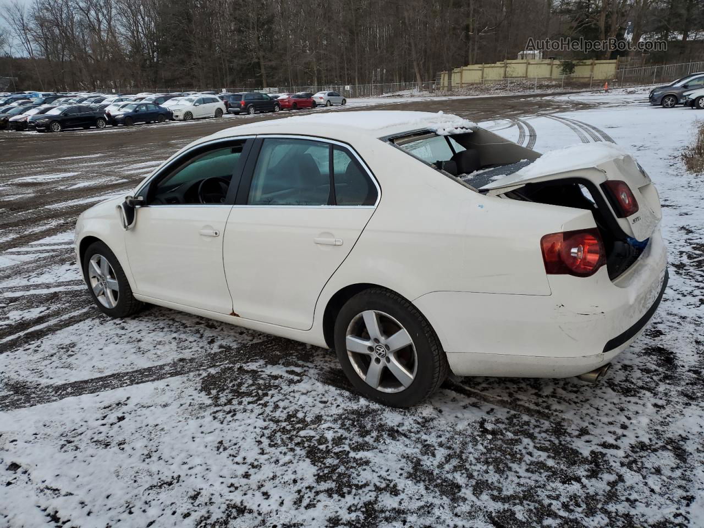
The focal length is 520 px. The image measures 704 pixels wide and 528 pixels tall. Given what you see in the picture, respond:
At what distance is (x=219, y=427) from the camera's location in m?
2.99

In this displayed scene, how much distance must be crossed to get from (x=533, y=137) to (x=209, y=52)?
7104 centimetres

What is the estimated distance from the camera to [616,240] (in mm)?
3033

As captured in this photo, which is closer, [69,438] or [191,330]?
[69,438]

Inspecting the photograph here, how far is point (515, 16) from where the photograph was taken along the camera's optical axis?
72.5 m

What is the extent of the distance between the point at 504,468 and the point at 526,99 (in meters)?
37.5

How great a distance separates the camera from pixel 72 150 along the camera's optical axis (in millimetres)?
18969

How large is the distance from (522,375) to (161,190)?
299 cm

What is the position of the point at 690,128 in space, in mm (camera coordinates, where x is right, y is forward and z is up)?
(9117, 14117, 3636)

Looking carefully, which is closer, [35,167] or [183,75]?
[35,167]

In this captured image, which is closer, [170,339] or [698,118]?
[170,339]

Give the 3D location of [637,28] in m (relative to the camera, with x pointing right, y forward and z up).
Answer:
(30.80, 56.50, 25.40)

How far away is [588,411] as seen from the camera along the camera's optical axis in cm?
293

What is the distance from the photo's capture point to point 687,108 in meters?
21.9

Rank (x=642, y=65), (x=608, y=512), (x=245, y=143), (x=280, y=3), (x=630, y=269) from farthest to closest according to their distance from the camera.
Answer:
(x=280, y=3)
(x=642, y=65)
(x=245, y=143)
(x=630, y=269)
(x=608, y=512)

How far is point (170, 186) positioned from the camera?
4137 millimetres

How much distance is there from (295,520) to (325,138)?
2.11 metres

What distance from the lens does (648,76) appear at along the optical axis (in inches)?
2082

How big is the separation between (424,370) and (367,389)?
1.49 feet

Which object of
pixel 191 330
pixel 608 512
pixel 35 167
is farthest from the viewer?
pixel 35 167

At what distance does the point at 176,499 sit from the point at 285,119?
2.60 metres

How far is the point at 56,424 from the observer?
3.10 meters

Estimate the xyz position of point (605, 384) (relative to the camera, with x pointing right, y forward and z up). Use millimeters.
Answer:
(1542, 3186, -730)
